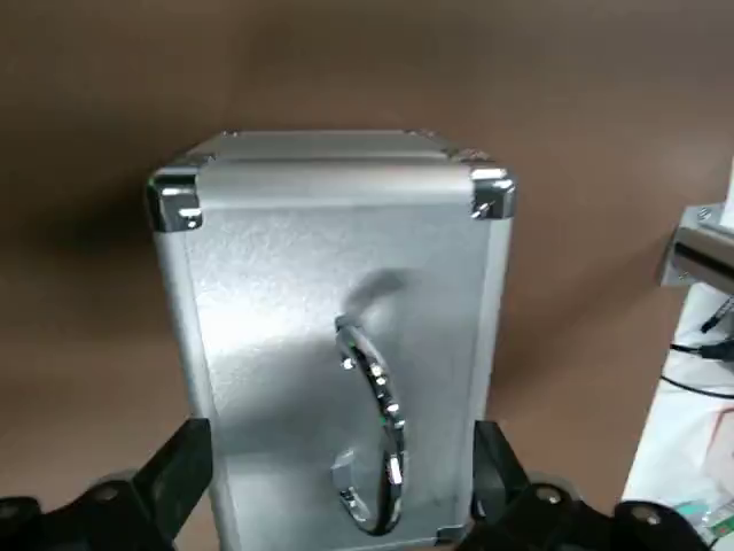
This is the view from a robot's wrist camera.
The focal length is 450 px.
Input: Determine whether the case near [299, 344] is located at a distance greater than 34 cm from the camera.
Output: no
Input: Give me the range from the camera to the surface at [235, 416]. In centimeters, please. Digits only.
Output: 22.0
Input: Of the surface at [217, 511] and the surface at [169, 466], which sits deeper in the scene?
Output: surface at [217, 511]
